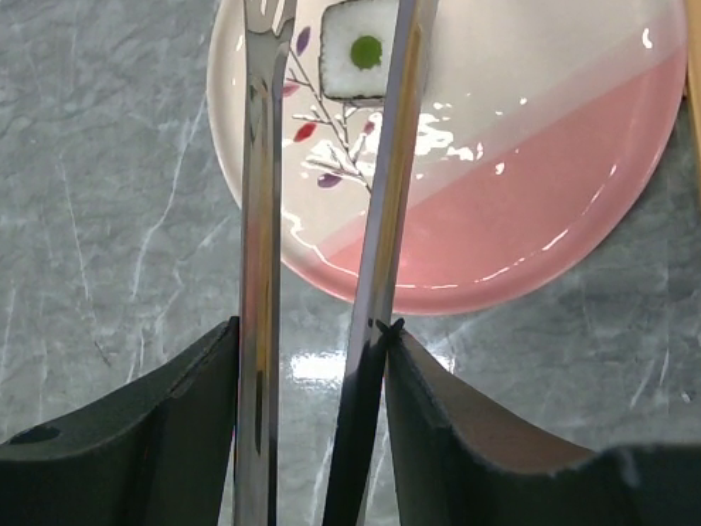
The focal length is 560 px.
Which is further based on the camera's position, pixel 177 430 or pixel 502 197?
pixel 502 197

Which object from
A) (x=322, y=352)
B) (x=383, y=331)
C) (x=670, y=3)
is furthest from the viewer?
(x=322, y=352)

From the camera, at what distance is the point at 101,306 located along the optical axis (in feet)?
1.090

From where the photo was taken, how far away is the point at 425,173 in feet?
0.843

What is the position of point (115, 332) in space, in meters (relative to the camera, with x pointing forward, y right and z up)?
(0.332, -0.143, -0.042)

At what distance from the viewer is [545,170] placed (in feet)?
0.789

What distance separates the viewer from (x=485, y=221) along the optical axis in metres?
0.251

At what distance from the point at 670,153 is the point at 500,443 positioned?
0.207m

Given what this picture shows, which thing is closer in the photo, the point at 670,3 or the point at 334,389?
the point at 670,3

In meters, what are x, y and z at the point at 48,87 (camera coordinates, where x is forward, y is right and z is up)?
(0.323, -0.179, 0.104)

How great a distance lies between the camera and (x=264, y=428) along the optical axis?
132 millimetres

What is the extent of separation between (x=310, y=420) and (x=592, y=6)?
0.236 metres

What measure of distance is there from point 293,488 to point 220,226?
0.499 ft

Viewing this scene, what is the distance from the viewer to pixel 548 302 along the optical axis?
0.255m

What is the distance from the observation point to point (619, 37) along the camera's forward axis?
225mm

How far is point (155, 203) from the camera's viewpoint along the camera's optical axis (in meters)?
0.311

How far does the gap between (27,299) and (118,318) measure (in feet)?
0.236

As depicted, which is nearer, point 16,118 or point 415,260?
point 415,260

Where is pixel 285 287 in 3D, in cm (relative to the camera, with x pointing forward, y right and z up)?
(29.4, -3.5, -1.3)

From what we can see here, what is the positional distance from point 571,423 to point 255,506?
182mm

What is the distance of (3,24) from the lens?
0.327m

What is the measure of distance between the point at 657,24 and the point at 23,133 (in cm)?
34.1

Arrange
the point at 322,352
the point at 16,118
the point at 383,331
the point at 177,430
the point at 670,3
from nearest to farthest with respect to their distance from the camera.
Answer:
1. the point at 177,430
2. the point at 383,331
3. the point at 670,3
4. the point at 322,352
5. the point at 16,118
